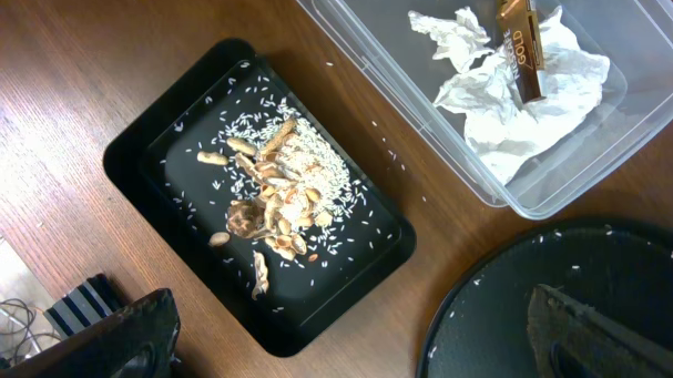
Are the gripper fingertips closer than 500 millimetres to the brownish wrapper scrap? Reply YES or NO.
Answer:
YES
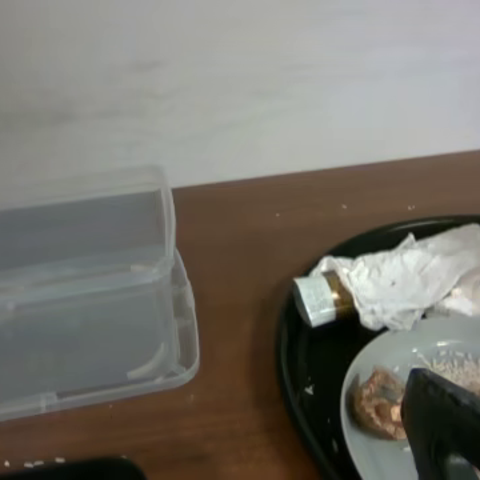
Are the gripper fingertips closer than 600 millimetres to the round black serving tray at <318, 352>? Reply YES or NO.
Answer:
YES
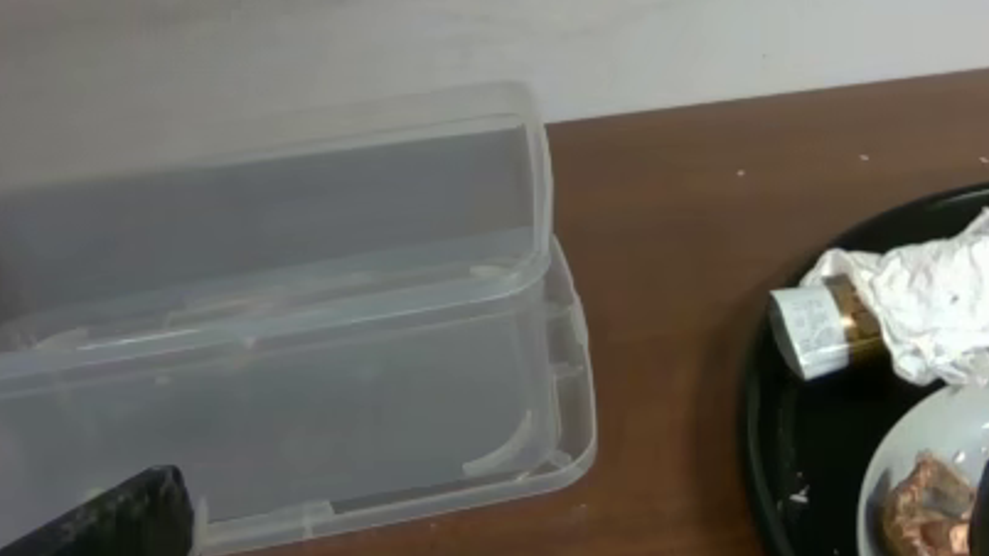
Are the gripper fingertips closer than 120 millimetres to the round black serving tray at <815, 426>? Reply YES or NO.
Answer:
NO
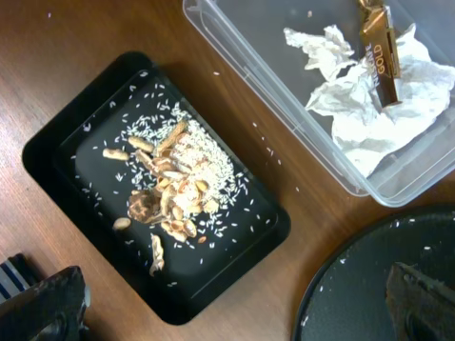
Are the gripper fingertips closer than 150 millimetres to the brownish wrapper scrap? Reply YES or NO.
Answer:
NO
